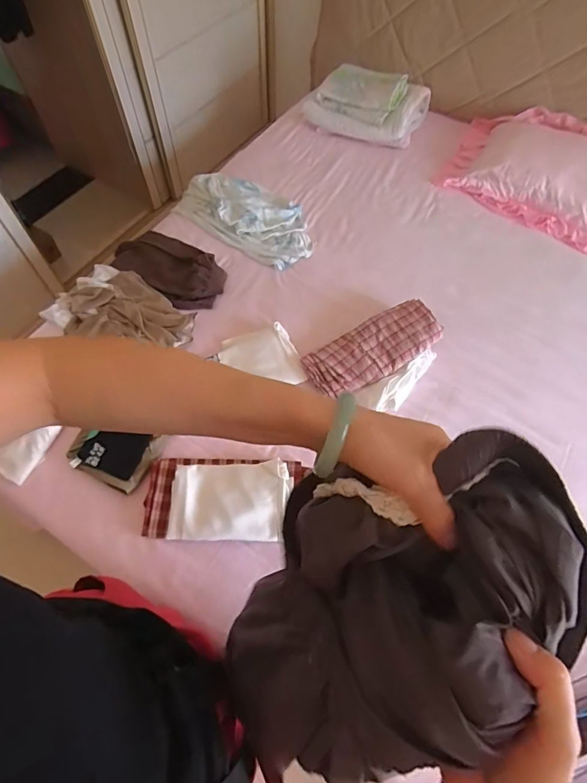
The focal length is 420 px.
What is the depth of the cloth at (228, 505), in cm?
87.6
